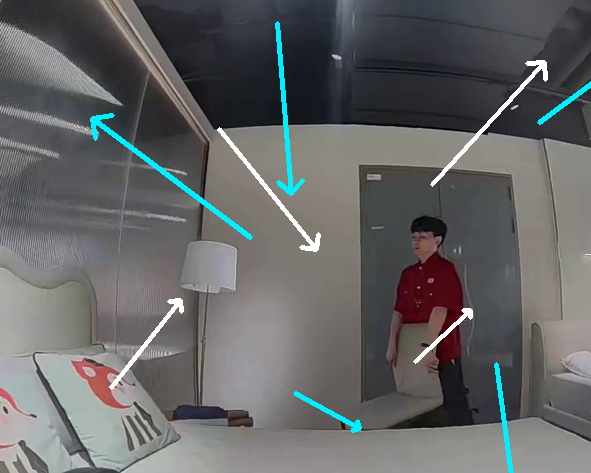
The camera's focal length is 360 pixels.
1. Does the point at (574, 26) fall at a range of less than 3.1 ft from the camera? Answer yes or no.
no
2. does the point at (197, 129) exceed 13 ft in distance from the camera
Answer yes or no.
no
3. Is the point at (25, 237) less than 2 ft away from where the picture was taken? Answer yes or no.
no
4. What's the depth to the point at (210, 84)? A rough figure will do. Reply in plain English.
Roughly 12 ft.
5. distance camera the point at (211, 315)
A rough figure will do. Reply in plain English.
Depth: 10 ft.
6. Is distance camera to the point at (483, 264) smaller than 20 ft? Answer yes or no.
yes
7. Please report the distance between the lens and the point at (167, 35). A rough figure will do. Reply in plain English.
The camera is 10 ft from the point at (167, 35).
